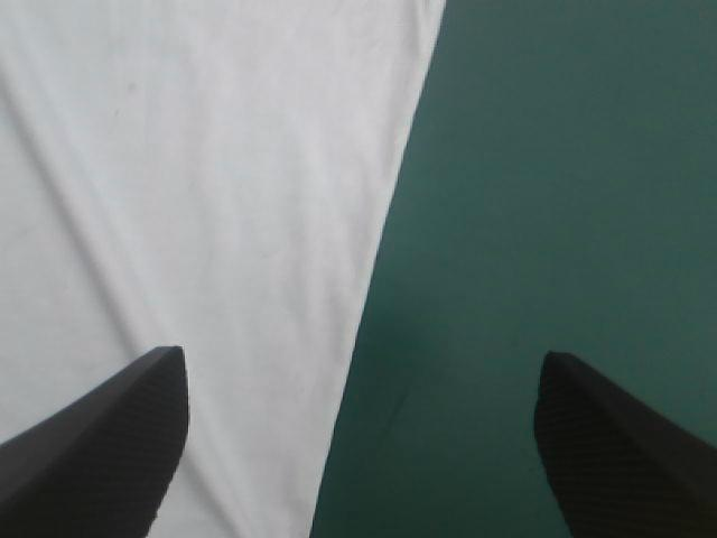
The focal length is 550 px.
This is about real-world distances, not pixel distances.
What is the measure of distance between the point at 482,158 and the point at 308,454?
180mm

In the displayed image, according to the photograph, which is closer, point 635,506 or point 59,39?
point 635,506

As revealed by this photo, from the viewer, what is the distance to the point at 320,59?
0.970ft

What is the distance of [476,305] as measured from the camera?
11.56 inches

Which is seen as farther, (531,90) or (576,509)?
(531,90)

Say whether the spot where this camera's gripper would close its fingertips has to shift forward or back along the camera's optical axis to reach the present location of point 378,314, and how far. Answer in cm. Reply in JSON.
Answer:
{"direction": "forward", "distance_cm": 17.0}

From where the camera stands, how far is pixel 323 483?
0.943 ft

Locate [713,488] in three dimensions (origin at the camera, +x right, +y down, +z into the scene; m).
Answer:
(0.045, 0.031, 0.071)

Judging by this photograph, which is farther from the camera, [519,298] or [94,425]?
[519,298]

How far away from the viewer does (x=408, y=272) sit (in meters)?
0.29

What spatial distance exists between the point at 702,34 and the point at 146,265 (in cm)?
32.3

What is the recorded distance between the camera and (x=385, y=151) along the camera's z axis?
0.972ft

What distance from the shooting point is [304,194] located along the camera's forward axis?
0.966 ft

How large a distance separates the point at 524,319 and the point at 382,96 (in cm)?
14.1

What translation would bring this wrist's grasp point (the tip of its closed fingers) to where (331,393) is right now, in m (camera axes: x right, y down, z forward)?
(-0.015, 0.047, 0.168)

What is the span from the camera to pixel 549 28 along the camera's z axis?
0.988 ft

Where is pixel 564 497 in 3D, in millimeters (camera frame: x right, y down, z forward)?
(40, 49, 109)

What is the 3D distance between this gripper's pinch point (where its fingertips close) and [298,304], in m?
0.17

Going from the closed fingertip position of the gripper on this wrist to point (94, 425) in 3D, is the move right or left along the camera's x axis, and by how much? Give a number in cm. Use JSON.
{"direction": "left", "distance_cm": 4.1}

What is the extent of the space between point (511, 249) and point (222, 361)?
16.3 centimetres

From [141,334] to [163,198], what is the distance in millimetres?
72

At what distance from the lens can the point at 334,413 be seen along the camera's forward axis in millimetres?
289

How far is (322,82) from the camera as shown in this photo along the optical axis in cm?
29.6

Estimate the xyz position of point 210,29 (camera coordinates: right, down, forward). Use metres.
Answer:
(-0.078, -0.114, 0.297)

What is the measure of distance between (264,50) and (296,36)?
0.060 feet
